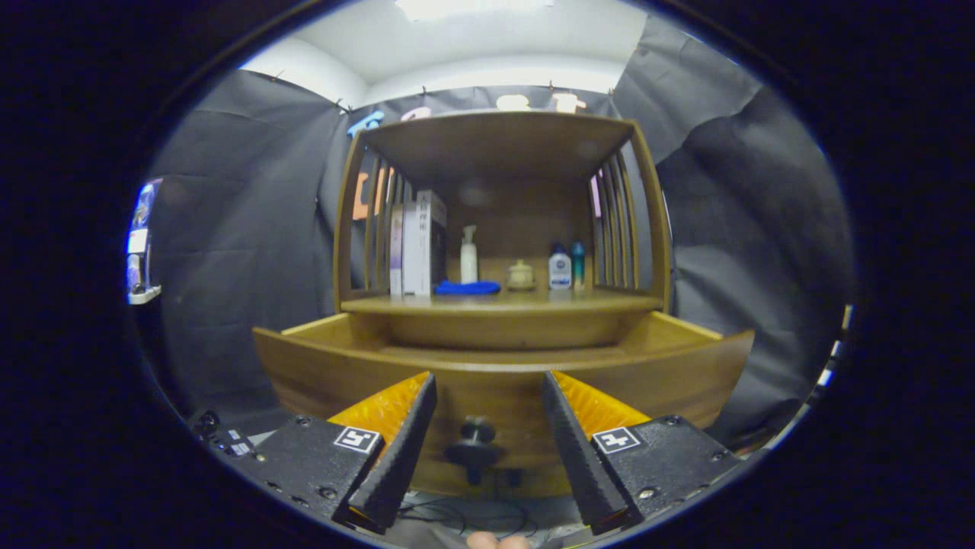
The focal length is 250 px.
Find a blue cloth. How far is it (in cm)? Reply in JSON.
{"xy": [467, 287], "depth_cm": 55.4}
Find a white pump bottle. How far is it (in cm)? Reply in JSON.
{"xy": [468, 256], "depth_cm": 65.1}
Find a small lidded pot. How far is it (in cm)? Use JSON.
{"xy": [521, 275], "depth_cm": 61.5}
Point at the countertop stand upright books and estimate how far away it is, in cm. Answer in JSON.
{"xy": [417, 245], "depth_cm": 54.4}
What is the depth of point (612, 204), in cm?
51.7
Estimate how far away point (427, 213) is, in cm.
54.0
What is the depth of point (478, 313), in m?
0.34
